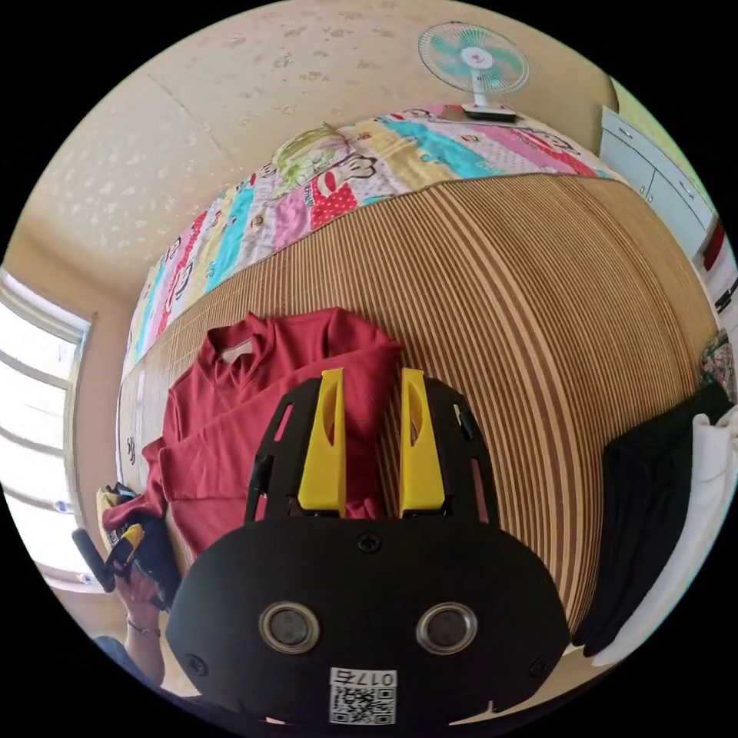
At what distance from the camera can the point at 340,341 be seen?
0.855 feet

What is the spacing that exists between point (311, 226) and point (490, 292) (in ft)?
1.256

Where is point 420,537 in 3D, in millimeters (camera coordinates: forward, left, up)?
(45, -13, -41)

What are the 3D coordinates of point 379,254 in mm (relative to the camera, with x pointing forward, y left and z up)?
(300, -13, 186)

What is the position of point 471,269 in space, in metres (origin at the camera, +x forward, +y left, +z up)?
(0.250, -0.135, 0.142)

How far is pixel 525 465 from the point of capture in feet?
0.592

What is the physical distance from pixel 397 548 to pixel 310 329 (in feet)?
0.915

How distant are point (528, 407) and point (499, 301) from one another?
0.130 metres

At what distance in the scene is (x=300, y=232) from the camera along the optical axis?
399 millimetres

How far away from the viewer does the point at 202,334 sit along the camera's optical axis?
1.324 feet

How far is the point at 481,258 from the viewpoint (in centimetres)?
24.8

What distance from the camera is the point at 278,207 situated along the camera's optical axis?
47.8 cm

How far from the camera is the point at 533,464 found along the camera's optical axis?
0.178 meters

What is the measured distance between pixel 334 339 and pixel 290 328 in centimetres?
8.3

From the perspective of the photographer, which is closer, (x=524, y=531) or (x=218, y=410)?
(x=524, y=531)

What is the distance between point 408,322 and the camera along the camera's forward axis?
25.7cm

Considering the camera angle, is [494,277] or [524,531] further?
[494,277]

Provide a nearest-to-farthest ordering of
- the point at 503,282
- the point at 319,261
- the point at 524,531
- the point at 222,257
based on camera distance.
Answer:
the point at 524,531 → the point at 503,282 → the point at 319,261 → the point at 222,257

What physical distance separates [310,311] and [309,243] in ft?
0.552

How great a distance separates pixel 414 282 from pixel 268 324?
0.225m

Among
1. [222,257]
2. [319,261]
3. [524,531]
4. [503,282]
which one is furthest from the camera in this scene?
[222,257]

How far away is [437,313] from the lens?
0.247 meters

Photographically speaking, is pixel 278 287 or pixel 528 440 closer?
pixel 528 440
